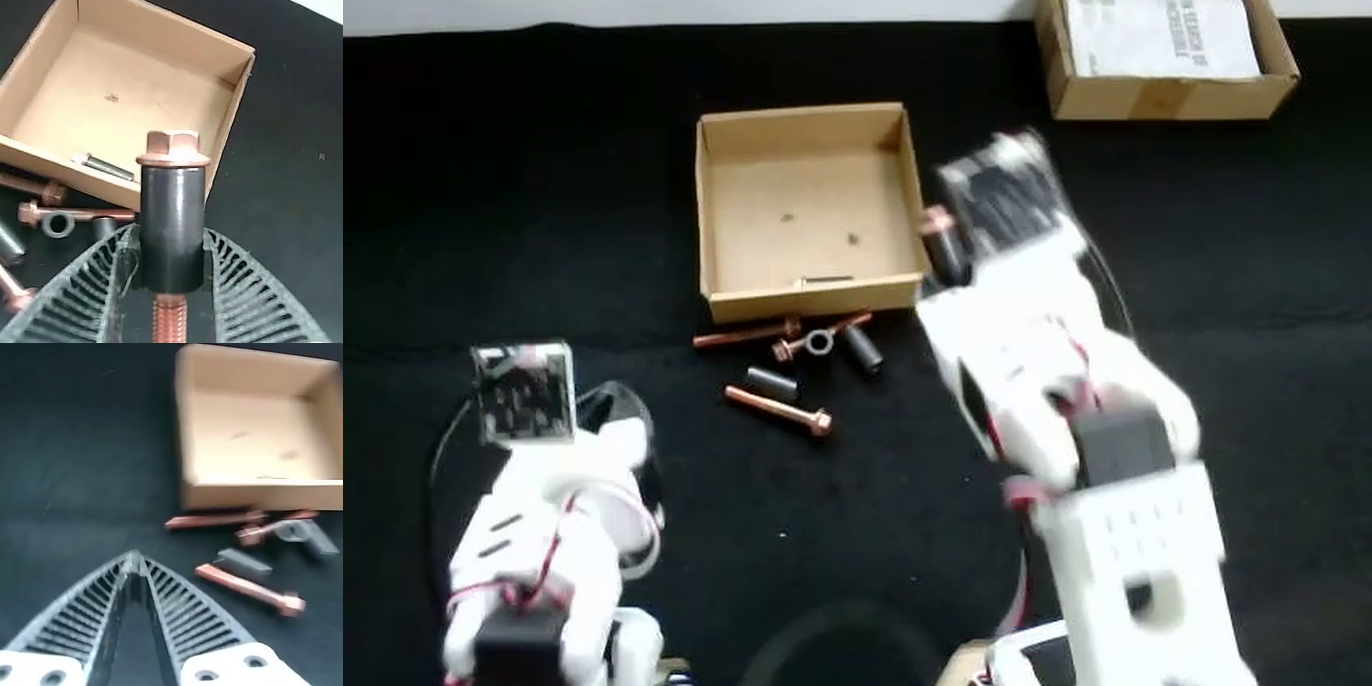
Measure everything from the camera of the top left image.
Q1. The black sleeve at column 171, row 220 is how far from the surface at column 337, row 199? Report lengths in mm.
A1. roughly 255 millimetres

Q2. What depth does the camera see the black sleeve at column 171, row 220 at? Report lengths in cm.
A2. Somewhere near 11.8 centimetres.

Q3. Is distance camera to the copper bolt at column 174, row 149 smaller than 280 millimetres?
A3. Yes

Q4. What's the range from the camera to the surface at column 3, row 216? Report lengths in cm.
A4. Around 28.8 centimetres.

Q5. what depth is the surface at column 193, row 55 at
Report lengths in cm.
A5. 35.3 centimetres from the camera.

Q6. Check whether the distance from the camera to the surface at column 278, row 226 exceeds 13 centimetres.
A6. Yes

